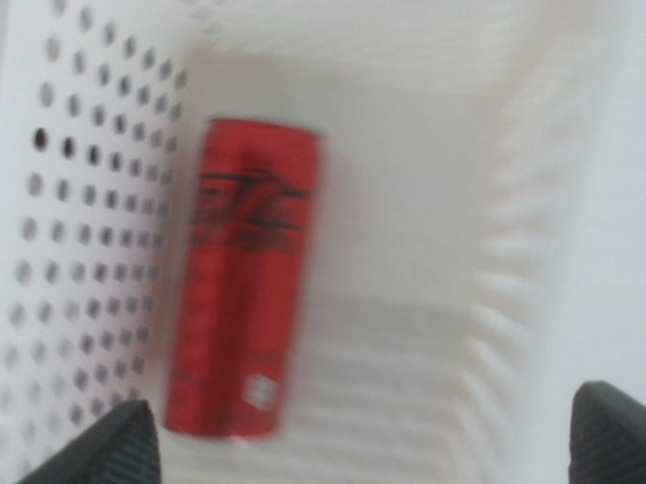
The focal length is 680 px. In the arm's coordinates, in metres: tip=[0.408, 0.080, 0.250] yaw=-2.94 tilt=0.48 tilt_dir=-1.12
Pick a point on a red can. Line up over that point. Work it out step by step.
Red can: pixel (238, 284)
Going straight down, the gripper lands at: (421, 361)
Error right in the image ≈ -0.068 m
Error up in the image ≈ 0.037 m
Image right, in the arm's axes = (cos(yaw), sin(yaw)) = (cos(-2.94), sin(-2.94)) = (-0.980, -0.200)
Image up, in the arm's axes = (-sin(yaw), cos(yaw)) = (0.200, -0.980)
Move = error right × image right + error up × image up = -0.068 × (-0.980, -0.200) + 0.037 × (0.200, -0.980) = (0.074, -0.023) m
New position = tip + move = (0.408, 0.080) + (0.074, -0.023) = (0.482, 0.057) m
Distance to move = √(0.074² + (-0.023)²) = 0.077 m
Lined up to begin with (within 0.02 m)? 0.077 ≥ 0.02, so no
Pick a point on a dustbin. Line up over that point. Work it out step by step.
Dustbin: pixel (36, 224)
Going straight down, the gripper lands at: (421, 361)
Error right in the image ≈ -0.124 m
Error up in the image ≈ 0.059 m
Image right, in the arm's axes = (cos(yaw), sin(yaw)) = (cos(-2.94), sin(-2.94)) = (-0.980, -0.200)
Image up, in the arm's axes = (-sin(yaw), cos(yaw)) = (0.200, -0.980)
Move = error right × image right + error up × image up = -0.124 × (-0.980, -0.200) + 0.059 × (0.200, -0.980) = (0.133, -0.033) m
New position = tip + move = (0.408, 0.080) + (0.133, -0.033) = (0.541, 0.047) m
Distance to move = √(0.133² + (-0.033)²) = 0.137 m
Lined up to begin with (within 0.02 m)? 0.137 ≥ 0.02, so no
